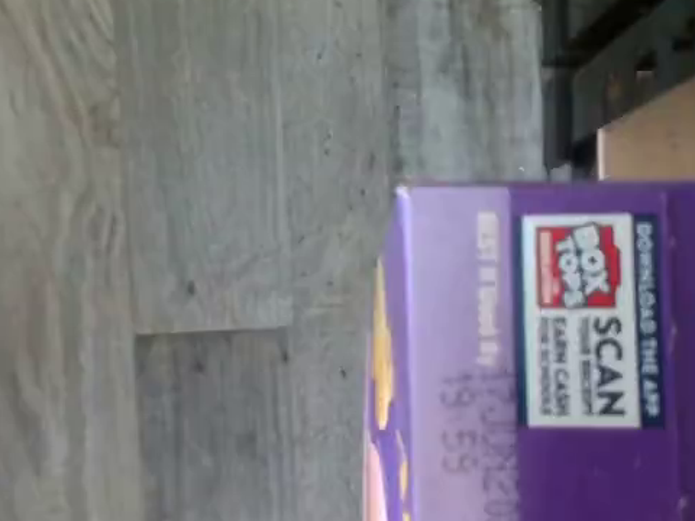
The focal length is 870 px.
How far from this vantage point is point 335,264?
47.3 cm

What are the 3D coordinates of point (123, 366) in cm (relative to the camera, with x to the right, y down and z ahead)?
(-12.0, 5.7, 46.2)

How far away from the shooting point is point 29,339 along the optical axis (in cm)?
45.9

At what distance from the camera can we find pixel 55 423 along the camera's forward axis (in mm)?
458

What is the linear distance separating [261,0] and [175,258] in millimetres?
146

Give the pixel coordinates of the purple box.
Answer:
(598, 405)

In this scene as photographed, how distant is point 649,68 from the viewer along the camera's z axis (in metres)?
0.36

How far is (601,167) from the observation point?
0.41 m

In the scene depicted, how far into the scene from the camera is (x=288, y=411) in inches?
18.36

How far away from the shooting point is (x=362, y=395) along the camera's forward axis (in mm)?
469

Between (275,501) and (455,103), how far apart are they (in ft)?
0.78

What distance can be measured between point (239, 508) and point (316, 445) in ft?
0.17

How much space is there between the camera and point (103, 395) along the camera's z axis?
460 mm

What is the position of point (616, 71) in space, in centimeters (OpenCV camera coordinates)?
(11.6, -8.1, 38.7)

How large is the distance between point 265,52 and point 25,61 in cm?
12.7
